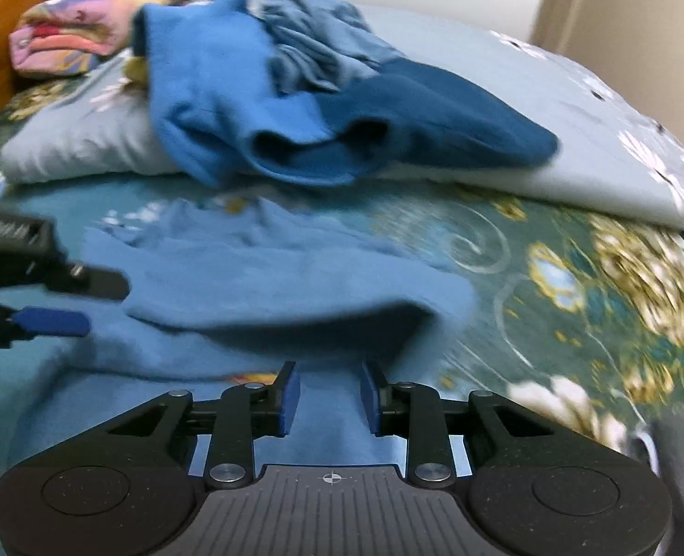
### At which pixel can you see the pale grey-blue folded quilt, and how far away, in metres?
column 582, row 155, 0.395 m

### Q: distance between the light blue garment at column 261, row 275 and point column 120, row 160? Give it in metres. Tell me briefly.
Around 0.254 m, point to point.

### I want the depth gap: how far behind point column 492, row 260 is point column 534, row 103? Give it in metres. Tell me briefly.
0.155 m.

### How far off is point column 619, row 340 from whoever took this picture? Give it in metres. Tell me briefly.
Close to 0.276 m.

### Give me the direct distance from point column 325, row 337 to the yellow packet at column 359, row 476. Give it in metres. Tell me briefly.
I don't see any yellow packet in this image.

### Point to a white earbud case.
I can't answer that: there isn't a white earbud case in the photo.

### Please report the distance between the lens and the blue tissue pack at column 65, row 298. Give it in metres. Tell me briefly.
I can't tell, because I don't see any blue tissue pack.

